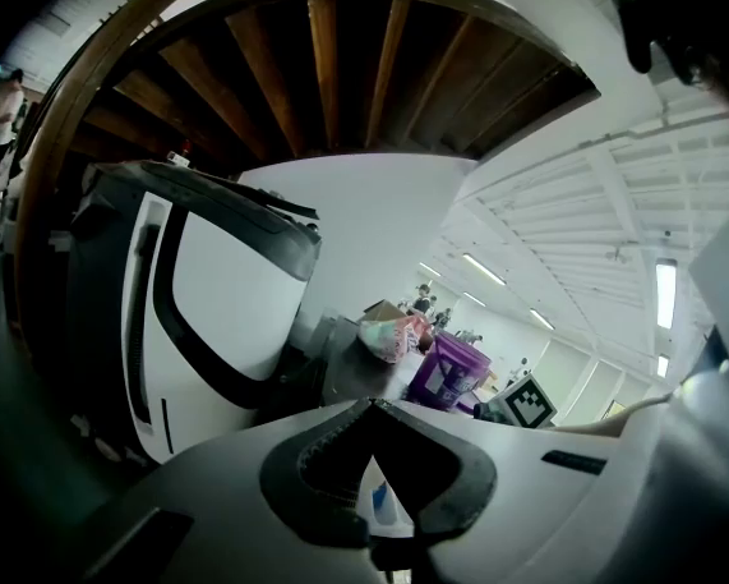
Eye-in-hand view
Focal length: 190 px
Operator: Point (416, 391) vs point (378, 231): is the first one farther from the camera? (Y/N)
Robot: N.
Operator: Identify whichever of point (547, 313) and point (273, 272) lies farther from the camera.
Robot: point (547, 313)
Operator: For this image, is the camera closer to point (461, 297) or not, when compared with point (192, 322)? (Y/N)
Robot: N.
